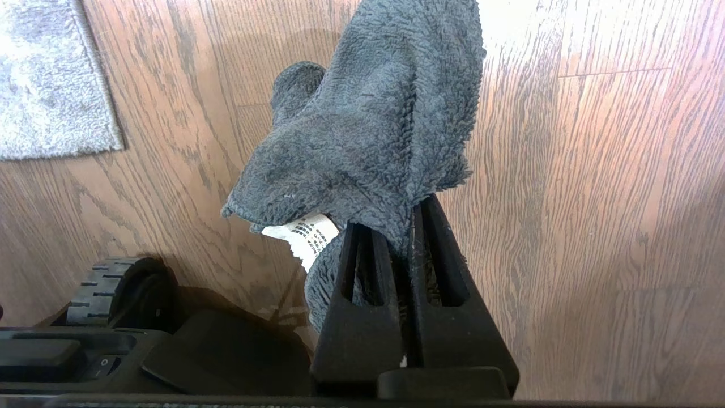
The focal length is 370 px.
point column 154, row 377 depth from viewpoint = 334 mm
foreground pick, point column 295, row 21 vs point column 77, row 237 = point column 295, row 21
closest to lens, point column 572, row 183 or point column 598, row 47 = point column 598, row 47
